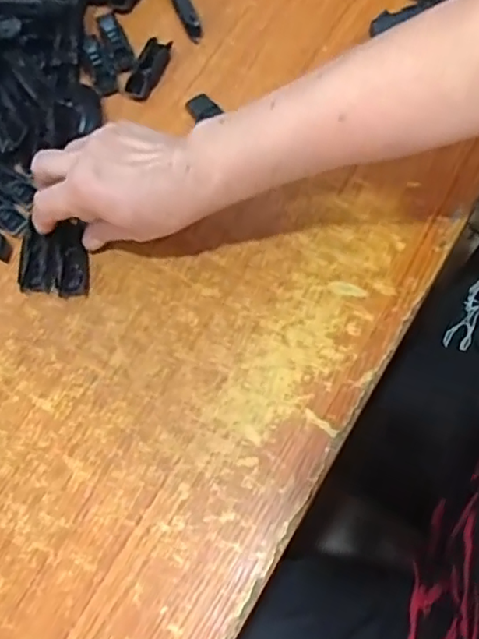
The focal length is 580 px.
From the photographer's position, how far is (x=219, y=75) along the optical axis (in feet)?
1.70

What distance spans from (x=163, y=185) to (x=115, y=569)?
0.821 feet

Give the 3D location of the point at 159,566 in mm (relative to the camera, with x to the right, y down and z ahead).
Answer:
(-51, 158, 367)

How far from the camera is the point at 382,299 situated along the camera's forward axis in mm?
420

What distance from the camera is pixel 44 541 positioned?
1.253ft

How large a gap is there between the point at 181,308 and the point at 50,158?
5.43 inches

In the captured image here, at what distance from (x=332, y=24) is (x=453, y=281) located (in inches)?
10.64

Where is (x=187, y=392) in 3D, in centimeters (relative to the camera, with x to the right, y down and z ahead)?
(-3.7, 5.2, 41.1)

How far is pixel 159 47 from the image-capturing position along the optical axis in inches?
20.91

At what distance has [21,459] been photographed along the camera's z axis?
0.41m

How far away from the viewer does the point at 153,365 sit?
0.42 meters

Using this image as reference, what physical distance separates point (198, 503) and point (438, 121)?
0.903 feet

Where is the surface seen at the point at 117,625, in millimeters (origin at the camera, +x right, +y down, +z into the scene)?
(-76, 190, 356)

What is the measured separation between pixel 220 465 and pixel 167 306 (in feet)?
0.41

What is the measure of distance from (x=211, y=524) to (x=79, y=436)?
0.11m

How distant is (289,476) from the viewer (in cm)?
38.1

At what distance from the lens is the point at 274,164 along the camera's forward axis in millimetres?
361

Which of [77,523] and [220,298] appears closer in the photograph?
[77,523]

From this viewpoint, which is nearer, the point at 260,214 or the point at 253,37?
the point at 260,214

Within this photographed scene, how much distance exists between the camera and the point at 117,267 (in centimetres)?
45.7

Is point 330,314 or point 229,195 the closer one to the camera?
point 229,195

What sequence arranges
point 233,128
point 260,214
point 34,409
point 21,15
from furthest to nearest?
1. point 21,15
2. point 260,214
3. point 34,409
4. point 233,128

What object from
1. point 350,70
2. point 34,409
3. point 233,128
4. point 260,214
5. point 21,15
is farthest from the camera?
point 21,15
